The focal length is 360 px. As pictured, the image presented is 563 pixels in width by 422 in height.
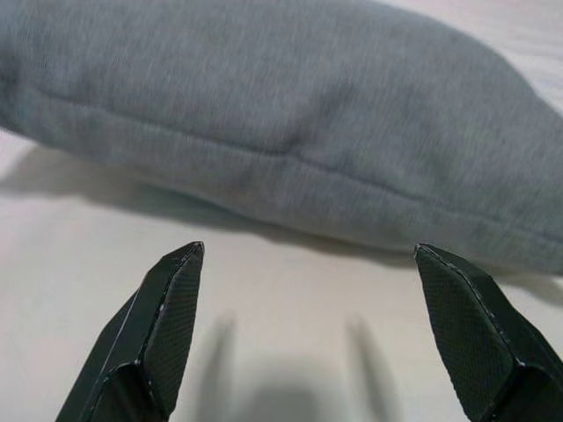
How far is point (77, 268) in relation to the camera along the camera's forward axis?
22.0cm

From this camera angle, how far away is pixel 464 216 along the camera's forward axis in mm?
174

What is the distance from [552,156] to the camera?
0.532 ft

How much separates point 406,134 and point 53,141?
0.593 feet

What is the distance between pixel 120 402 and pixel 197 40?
0.499 feet

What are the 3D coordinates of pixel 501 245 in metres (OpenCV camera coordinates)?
(0.115, 0.021, 0.183)

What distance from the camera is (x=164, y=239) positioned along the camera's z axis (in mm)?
233

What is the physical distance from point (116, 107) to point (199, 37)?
0.051m

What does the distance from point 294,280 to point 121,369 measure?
159 millimetres

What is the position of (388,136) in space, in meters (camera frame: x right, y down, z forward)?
(0.049, -0.031, 0.161)

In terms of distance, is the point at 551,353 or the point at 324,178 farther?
the point at 324,178

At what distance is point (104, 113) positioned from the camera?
0.552 feet

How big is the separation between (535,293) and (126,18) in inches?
10.61

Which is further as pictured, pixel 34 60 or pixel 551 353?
pixel 34 60

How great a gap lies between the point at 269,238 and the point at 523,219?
14.1 centimetres

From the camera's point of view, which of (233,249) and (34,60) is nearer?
(34,60)

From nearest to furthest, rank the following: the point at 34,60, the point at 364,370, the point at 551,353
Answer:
1. the point at 551,353
2. the point at 34,60
3. the point at 364,370

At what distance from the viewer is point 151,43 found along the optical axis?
161 mm

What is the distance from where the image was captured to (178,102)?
16.0 cm

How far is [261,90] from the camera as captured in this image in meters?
0.158

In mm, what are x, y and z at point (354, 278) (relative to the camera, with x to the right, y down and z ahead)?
(45, 45, 219)

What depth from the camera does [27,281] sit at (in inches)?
8.45

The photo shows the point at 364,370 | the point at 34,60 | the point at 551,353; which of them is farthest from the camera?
the point at 364,370
